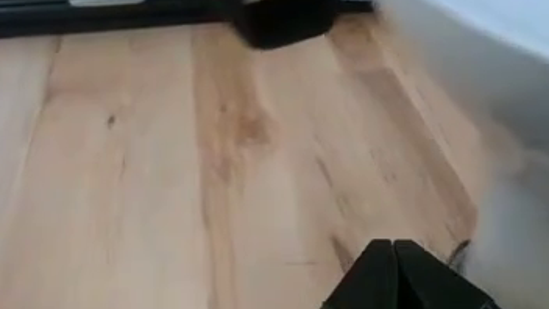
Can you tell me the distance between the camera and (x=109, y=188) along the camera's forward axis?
27.1 cm

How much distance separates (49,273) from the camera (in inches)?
9.11

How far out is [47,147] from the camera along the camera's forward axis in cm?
30.0

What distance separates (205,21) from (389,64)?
148 mm

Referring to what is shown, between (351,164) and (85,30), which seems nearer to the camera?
(351,164)

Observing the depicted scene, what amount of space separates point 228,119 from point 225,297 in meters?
0.13

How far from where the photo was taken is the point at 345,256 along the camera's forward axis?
8.94 inches

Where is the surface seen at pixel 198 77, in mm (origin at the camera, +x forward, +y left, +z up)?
(349, 49, 51)

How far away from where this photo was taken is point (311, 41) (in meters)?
0.38

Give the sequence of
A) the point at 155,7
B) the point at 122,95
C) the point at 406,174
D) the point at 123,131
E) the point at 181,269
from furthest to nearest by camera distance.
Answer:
the point at 155,7 → the point at 122,95 → the point at 123,131 → the point at 406,174 → the point at 181,269

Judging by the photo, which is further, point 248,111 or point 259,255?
point 248,111

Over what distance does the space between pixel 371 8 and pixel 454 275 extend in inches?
14.58

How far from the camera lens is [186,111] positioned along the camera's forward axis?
320mm

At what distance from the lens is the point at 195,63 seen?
36.4cm

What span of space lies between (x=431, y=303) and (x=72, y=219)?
0.721ft

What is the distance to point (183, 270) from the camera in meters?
0.23

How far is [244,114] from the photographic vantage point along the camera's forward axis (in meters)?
0.32

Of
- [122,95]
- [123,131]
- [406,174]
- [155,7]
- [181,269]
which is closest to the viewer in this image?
[181,269]

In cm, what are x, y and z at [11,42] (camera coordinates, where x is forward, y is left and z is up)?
(39.5, 18.5, 7.9)

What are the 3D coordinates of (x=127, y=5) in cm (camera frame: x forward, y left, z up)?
(39.2, 10.5, 10.8)

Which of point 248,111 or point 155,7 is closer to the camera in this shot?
point 248,111

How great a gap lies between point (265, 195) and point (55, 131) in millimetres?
133
